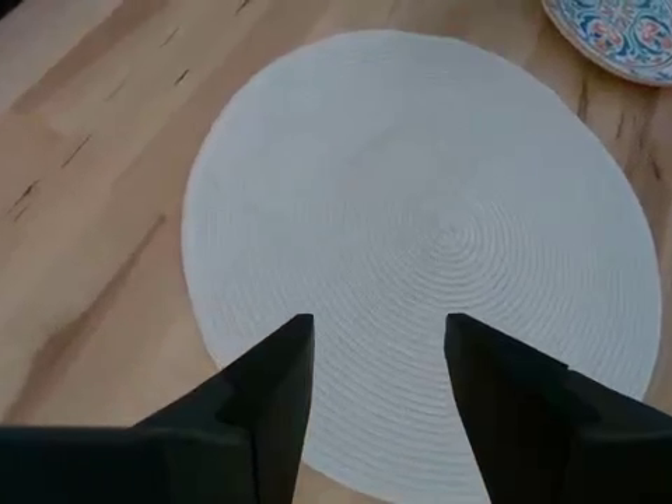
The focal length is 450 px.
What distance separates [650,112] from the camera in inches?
17.12

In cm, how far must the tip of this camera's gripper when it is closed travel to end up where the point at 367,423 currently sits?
19.0

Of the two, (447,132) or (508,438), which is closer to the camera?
(508,438)

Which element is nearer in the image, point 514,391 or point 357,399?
point 514,391

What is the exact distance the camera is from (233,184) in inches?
12.42

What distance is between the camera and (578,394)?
0.07 metres

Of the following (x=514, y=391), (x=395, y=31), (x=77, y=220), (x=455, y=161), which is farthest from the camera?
(x=395, y=31)

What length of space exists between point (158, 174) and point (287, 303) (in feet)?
0.41

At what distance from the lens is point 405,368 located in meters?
0.29

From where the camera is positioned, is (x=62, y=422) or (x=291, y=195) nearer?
(x=62, y=422)

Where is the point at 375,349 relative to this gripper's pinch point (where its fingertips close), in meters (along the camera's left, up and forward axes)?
(-0.015, -0.043, 0.184)

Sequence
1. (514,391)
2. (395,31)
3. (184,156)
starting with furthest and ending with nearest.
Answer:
(395,31), (184,156), (514,391)

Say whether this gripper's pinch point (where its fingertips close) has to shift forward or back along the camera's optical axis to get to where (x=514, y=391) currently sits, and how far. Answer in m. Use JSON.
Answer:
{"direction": "back", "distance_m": 0.038}

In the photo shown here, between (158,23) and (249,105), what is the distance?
0.10 meters

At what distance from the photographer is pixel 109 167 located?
11.96 inches

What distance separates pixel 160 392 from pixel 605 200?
37.0 centimetres

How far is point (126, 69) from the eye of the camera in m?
0.33

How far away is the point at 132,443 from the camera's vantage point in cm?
3.4

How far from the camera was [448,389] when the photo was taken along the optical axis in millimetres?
293

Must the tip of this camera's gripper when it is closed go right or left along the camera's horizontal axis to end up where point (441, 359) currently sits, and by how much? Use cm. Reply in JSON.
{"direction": "right", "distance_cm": 5.9}

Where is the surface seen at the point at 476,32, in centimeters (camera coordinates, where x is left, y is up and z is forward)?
(-13.1, 20.4, 42.2)

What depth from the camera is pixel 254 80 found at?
1.147ft

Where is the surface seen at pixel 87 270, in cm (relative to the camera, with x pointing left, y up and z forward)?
(15.3, -1.2, 27.8)

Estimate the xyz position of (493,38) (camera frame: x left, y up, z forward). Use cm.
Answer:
(-14.8, 20.0, 42.4)

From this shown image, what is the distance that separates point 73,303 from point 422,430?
22.7 centimetres

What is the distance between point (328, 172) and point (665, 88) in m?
0.37

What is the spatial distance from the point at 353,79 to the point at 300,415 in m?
0.33
